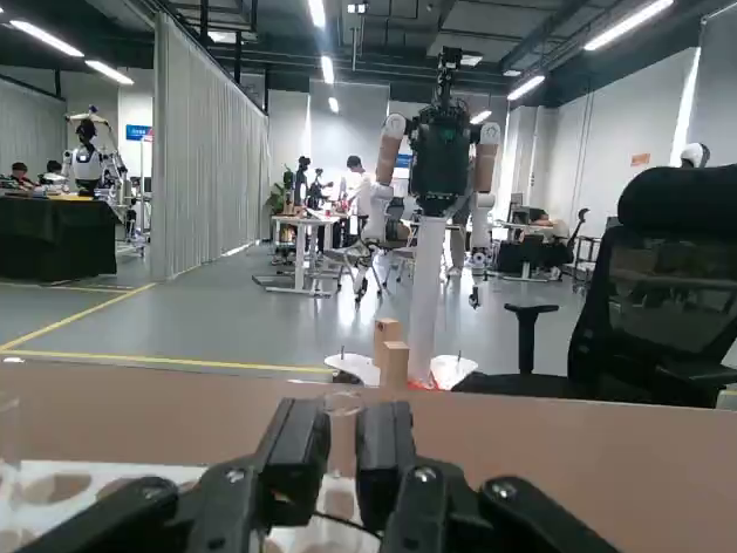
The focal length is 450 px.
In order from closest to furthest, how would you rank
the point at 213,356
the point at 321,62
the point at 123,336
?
1. the point at 213,356
2. the point at 123,336
3. the point at 321,62

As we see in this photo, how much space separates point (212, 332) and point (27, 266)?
215.6cm

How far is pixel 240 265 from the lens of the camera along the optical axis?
575.5 cm

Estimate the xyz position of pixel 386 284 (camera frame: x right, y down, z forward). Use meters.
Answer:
(0.203, 0.088, 5.239)

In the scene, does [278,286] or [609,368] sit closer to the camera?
[609,368]

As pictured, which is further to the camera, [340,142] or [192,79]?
[340,142]

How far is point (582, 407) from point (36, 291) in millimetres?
4452

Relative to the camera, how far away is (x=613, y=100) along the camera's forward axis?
6193 mm

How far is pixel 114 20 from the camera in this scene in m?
6.602

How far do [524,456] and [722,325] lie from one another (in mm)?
1094

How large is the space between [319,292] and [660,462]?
4.221 meters

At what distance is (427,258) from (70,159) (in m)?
4.740

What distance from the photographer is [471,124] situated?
1.951 metres

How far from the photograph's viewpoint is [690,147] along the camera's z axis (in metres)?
3.328

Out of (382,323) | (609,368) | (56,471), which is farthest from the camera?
(382,323)

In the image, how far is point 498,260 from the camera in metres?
6.489

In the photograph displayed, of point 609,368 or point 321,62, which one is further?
point 321,62

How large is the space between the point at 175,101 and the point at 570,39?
4.950 metres

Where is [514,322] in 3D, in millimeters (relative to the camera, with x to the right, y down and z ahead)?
(1306, 413, 4023)

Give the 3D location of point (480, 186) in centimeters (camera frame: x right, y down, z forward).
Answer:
(49.9, -39.8, 200.9)

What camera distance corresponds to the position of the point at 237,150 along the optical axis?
663.3 cm

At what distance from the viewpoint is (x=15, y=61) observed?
6060 mm

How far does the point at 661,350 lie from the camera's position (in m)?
1.289
